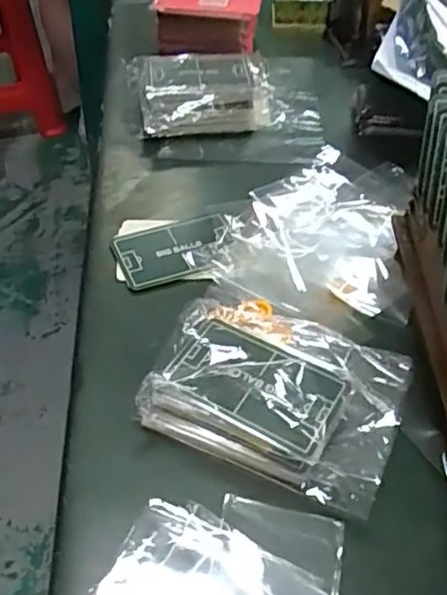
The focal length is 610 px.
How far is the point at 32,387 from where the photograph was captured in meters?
1.253

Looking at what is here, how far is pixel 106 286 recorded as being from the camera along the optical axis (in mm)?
392

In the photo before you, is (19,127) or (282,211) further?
(19,127)

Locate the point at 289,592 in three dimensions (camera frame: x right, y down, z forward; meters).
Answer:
(0.029, 0.131, 0.263)

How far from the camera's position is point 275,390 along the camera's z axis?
31.2 cm

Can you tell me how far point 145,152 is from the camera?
50.5cm

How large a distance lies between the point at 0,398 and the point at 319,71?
36.48 inches

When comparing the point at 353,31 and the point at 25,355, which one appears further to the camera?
the point at 25,355

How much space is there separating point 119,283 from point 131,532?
0.558 feet

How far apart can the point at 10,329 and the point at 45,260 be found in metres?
0.237

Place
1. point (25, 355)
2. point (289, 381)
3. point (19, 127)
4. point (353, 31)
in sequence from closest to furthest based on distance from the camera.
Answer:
point (289, 381) → point (353, 31) → point (25, 355) → point (19, 127)

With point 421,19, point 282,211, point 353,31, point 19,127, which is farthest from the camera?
point 19,127

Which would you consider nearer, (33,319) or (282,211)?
(282,211)

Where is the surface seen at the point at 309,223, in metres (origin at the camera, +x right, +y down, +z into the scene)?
(0.058, -0.049, 0.428)

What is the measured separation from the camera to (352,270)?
404 mm

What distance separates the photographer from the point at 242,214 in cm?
43.8

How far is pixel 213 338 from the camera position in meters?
0.325

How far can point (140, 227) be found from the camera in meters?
0.438

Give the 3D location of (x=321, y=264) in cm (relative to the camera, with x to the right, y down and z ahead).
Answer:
(6.3, -2.1, 40.8)

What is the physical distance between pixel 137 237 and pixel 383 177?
0.190 metres

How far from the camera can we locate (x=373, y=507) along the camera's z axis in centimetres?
29.4

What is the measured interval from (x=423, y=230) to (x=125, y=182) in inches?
8.90

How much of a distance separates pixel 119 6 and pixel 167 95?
0.977ft
